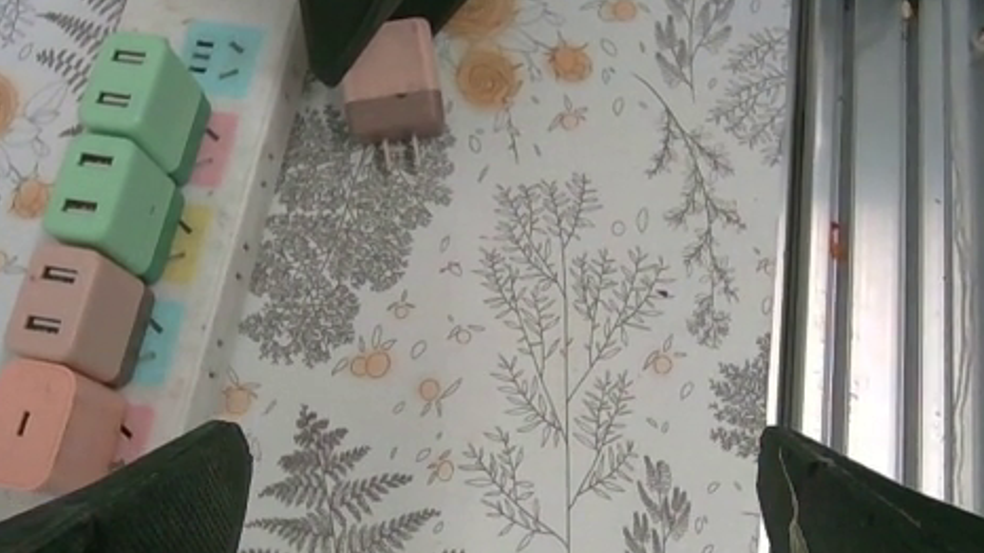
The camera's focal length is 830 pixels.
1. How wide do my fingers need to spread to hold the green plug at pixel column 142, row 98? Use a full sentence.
Measured across, the green plug at pixel column 142, row 98 comes to 4.7 cm.
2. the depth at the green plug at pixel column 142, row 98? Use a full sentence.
Along the camera's viewing axis, the green plug at pixel column 142, row 98 is 29.5 cm out.
